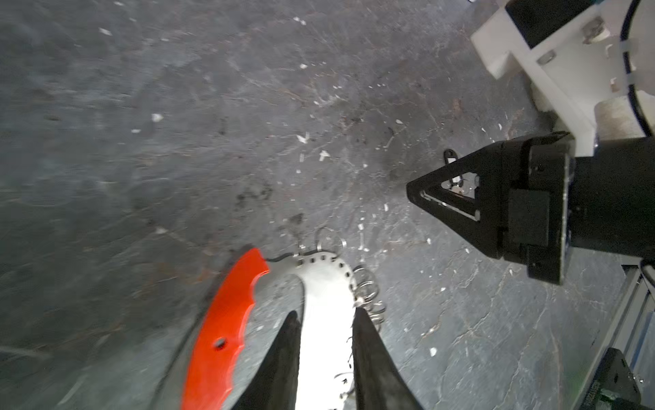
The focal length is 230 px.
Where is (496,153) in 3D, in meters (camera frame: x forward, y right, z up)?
(0.132, 0.098, 0.021)

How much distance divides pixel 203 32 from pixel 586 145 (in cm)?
27.4

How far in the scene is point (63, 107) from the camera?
149mm

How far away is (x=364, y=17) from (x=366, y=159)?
0.18 meters

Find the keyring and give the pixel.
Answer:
(366, 291)

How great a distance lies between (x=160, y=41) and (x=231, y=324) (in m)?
0.21

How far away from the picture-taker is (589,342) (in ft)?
1.06

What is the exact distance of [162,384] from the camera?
139mm

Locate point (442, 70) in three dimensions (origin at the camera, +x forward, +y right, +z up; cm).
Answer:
(33.0, 16.7, 16.5)

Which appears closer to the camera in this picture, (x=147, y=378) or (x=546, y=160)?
(x=546, y=160)

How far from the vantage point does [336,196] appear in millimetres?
214

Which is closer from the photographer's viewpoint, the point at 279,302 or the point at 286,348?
the point at 286,348

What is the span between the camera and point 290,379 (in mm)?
73

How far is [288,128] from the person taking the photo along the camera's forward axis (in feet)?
0.69

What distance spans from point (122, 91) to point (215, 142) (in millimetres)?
68

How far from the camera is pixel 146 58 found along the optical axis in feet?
0.57

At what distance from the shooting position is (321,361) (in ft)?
0.58

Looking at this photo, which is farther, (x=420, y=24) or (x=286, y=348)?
(x=420, y=24)
